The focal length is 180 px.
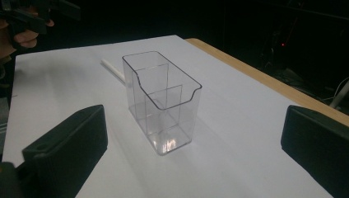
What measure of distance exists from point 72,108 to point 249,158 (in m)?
0.311

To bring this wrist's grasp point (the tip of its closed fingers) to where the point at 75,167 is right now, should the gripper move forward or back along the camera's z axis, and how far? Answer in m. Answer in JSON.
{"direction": "back", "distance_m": 0.049}

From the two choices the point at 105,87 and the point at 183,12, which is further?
the point at 183,12

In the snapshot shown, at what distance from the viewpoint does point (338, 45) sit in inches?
51.22

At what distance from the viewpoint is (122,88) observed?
386 millimetres

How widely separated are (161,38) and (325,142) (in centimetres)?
66.5

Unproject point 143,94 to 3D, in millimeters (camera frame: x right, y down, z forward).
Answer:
(-42, -6, 238)

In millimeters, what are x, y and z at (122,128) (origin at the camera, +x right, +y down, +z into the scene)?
(-85, 48, 293)

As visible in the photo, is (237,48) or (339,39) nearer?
(339,39)

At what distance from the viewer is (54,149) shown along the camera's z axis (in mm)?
54

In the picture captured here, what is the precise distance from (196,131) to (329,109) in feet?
1.105

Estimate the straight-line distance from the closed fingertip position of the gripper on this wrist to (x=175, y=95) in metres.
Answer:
0.160

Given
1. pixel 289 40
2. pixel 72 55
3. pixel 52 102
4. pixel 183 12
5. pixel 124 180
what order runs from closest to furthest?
pixel 124 180, pixel 52 102, pixel 72 55, pixel 183 12, pixel 289 40

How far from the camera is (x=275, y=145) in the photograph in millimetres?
289

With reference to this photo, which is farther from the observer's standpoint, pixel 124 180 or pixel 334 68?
pixel 334 68

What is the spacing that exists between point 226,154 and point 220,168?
0.028 meters

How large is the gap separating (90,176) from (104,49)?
0.419 meters

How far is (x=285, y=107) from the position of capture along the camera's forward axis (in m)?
0.376

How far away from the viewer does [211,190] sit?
22.2 cm

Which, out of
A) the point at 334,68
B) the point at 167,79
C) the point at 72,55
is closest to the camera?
the point at 167,79

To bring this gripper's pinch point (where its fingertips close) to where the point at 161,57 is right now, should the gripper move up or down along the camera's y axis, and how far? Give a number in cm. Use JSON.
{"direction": "up", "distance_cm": 7.3}

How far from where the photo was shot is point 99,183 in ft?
0.714

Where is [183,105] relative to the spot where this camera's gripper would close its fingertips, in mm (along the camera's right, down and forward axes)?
(2, 2, 106)

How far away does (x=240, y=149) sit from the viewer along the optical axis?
0.914 feet

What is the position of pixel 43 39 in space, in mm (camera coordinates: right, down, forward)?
(-391, -179, 534)

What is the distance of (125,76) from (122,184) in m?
0.155

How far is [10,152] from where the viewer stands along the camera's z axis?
0.796 feet
